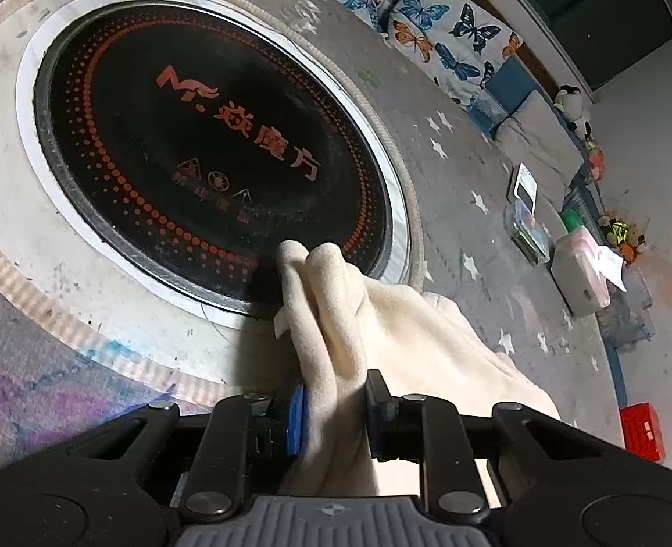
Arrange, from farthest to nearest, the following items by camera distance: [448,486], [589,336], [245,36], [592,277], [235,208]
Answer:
[589,336], [592,277], [245,36], [235,208], [448,486]

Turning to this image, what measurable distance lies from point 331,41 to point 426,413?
0.37m

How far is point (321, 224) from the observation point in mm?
238

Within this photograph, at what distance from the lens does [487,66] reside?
175.9 cm

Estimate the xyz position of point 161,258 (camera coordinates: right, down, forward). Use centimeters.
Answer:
(-6.8, -0.6, 16.0)

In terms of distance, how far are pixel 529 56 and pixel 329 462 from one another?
264.8 centimetres

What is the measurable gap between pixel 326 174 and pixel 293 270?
0.10m

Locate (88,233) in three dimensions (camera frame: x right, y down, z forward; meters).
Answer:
(-0.092, -0.015, 0.141)

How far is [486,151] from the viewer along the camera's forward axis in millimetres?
543

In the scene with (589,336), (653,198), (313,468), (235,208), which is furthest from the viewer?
(653,198)

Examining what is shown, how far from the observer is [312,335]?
159 mm

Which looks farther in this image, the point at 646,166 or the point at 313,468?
the point at 646,166

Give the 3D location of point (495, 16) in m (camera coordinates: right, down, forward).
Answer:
(0.928, -1.496, 2.073)

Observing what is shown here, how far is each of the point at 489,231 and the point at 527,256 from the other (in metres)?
0.08

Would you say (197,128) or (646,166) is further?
(646,166)

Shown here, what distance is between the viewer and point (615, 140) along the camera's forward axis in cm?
236.8

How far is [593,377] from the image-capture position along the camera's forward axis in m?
0.46

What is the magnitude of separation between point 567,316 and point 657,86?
2913mm

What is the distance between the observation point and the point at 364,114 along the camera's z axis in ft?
1.11

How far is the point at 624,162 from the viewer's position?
2.26 metres

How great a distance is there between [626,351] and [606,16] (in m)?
2.23

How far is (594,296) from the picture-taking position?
473mm

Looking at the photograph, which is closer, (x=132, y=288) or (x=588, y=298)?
(x=132, y=288)
